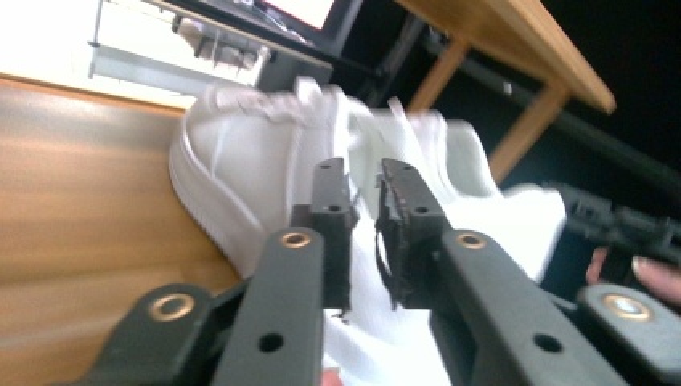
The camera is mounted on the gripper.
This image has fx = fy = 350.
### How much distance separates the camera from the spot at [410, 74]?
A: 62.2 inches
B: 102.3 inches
A

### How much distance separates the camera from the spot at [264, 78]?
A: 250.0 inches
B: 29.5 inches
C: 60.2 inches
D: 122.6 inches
C

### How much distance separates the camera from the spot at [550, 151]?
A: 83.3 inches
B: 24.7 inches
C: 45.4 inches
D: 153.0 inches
C

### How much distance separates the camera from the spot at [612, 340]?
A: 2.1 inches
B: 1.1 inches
A

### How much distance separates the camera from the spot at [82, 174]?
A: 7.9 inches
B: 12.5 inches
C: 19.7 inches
A

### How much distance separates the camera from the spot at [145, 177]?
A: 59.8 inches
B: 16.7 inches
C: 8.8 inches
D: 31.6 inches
C

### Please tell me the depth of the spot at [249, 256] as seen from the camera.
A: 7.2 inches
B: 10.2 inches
A

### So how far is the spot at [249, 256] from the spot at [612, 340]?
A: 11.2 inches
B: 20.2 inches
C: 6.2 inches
C

